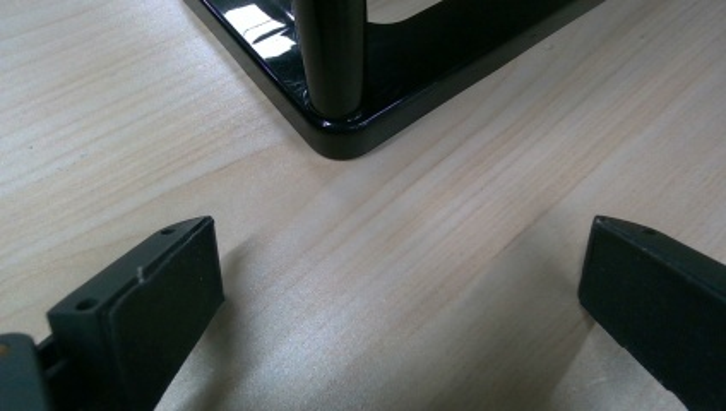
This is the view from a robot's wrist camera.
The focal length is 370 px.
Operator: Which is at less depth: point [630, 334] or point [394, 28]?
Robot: Point [630, 334].
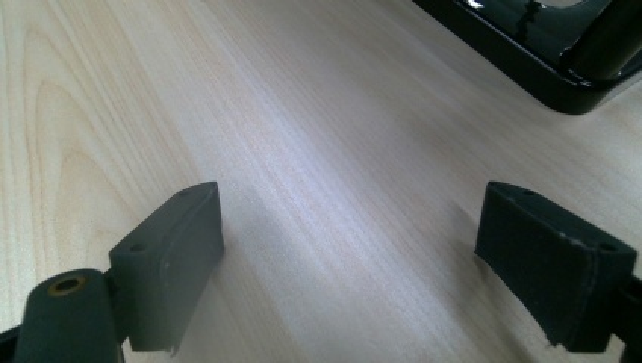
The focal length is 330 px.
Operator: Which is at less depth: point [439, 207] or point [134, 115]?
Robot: Point [439, 207].
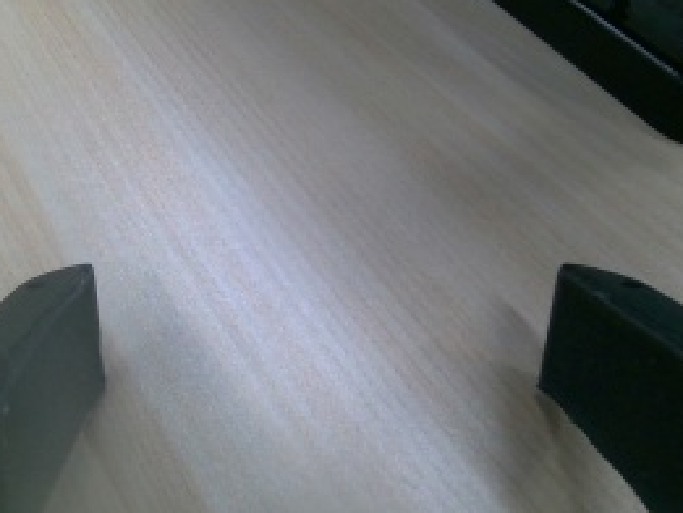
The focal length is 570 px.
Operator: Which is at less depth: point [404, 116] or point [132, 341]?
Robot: Point [132, 341].
